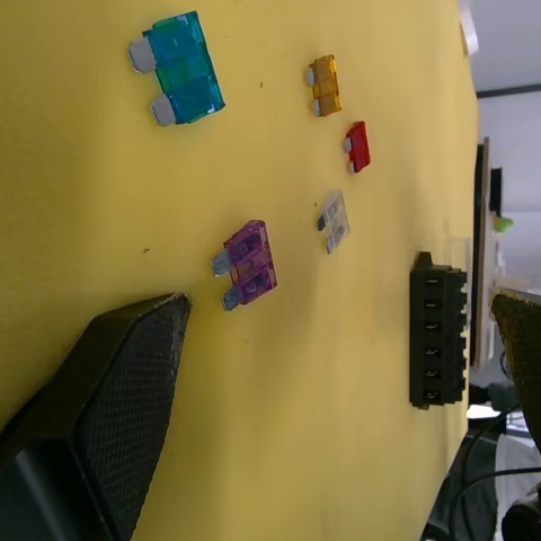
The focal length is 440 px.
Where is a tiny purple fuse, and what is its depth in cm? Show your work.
Location: (245, 258)
Endpoints: (235, 233), (253, 299)
Size in the image = √((253 - 235)² + (299 - 233)²) = 68 px
Actual size ≈ 1.7 cm
Distance from the camera = focal length × actual size / size in the image = 440 × 1.7 / 68 = 11.0 cm
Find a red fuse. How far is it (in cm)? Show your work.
Location: (355, 143)
Endpoints: (352, 125), (360, 170)
Size in the image = √((360 - 352)² + (170 - 125)²) = 46 px
Actual size ≈ 1.8 cm
Distance from the camera = focal length × actual size / size in the image = 440 × 1.8 / 46 = 17.2 cm
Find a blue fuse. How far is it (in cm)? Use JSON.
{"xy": [171, 50], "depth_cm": 8.5}
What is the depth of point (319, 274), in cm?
15.7
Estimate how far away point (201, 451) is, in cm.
9.8
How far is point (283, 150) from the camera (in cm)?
13.3
